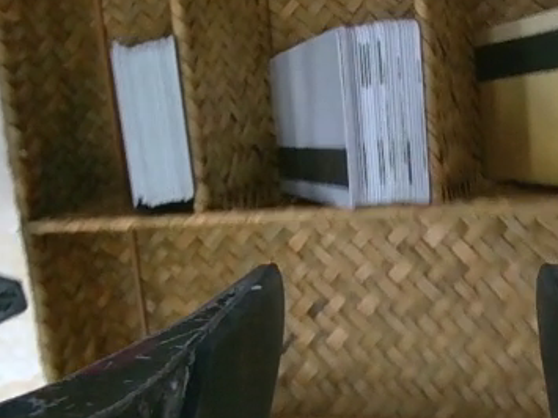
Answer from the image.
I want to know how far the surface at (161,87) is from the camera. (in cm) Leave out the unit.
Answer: 23.8
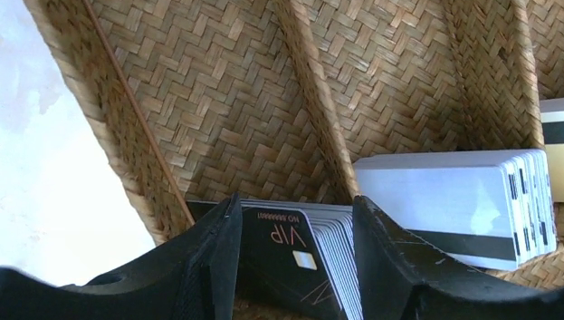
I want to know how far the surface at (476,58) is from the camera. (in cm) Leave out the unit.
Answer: 19.0
